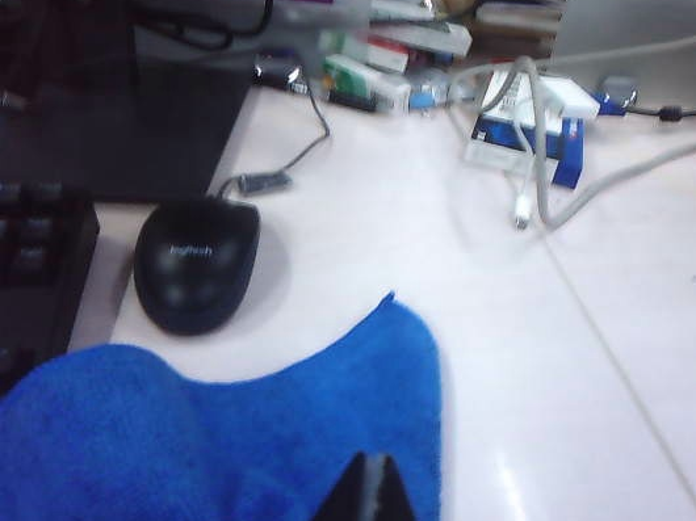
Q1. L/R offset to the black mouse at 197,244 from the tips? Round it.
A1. About 5 in left.

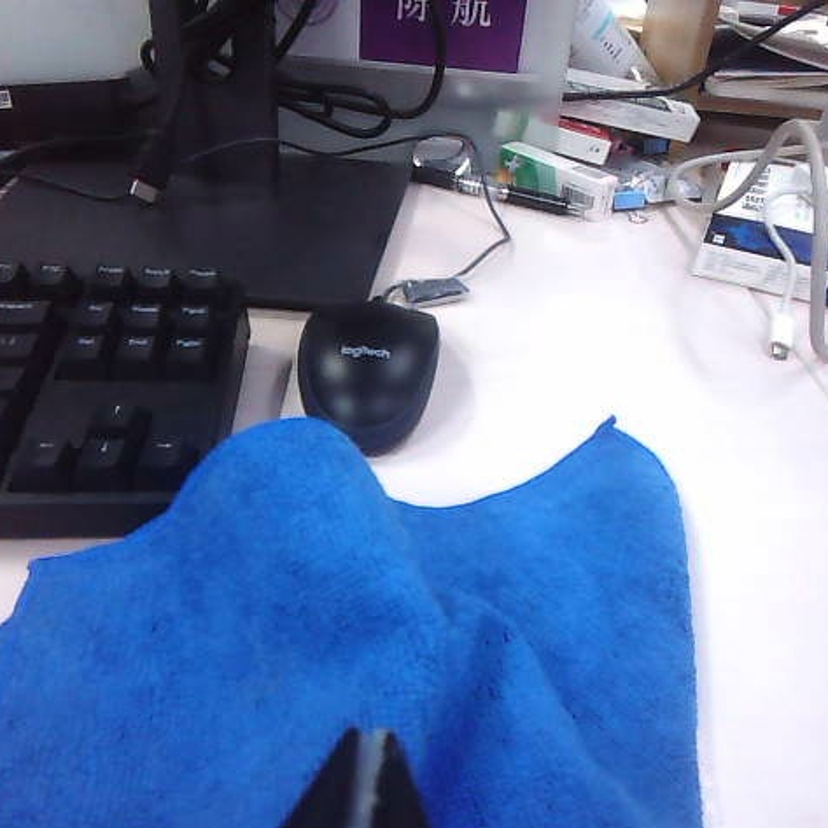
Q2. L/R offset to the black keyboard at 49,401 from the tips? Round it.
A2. About 5 in left.

